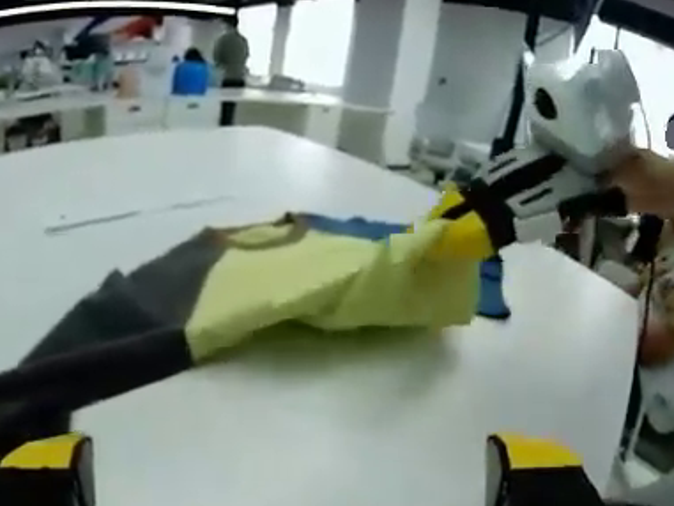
Please report the distance between the lens and the dark grey sleeve located at (43, 381).
16.6 centimeters
In this picture, how far from the camera is the point at (103, 498)?
13.4 centimeters
Where along the depth axis is the point at (314, 462), counting from the camera?
19.1 centimeters
